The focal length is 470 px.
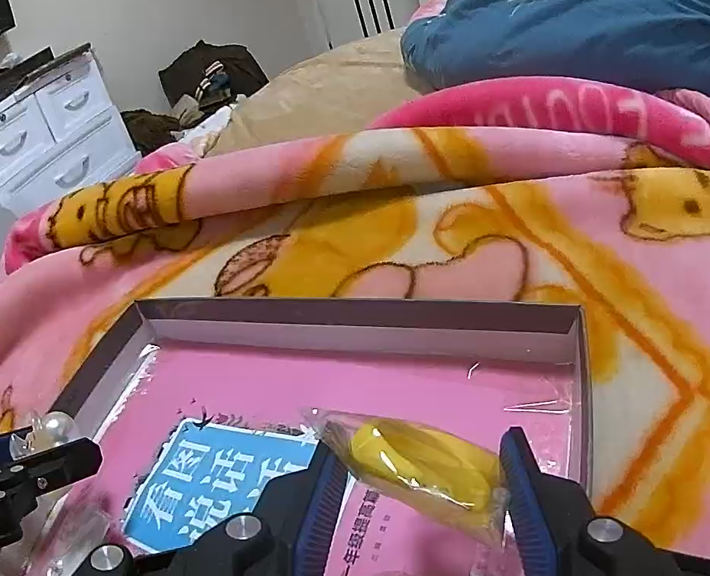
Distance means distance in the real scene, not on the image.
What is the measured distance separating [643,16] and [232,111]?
839 millimetres

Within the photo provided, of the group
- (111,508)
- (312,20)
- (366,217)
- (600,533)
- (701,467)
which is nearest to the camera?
(600,533)

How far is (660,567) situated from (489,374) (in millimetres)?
178

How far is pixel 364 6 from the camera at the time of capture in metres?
2.774

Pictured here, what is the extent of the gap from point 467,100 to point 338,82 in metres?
0.607

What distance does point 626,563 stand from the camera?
0.055 metres

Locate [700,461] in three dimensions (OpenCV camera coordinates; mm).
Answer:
(146, 73, 150)

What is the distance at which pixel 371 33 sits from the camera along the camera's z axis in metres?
2.896

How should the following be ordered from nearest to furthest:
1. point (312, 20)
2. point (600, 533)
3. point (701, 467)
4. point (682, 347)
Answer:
point (600, 533) → point (701, 467) → point (682, 347) → point (312, 20)

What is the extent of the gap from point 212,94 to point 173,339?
74.14 inches

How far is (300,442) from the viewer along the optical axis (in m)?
0.227

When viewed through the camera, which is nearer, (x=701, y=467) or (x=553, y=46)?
(x=701, y=467)

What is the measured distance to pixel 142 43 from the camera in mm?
1816

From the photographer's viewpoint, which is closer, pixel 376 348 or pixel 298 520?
pixel 298 520

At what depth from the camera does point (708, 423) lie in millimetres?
161

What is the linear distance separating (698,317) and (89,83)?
1682 millimetres

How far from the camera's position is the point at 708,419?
162 mm

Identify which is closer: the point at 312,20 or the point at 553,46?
the point at 553,46

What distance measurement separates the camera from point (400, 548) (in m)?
0.170

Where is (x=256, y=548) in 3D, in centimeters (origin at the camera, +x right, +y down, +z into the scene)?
(-1.8, 4.4, 7.0)

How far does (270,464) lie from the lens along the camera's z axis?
220mm

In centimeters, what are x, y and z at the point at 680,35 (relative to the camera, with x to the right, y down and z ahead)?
(28.4, -24.3, 30.7)

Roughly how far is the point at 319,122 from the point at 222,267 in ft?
1.327
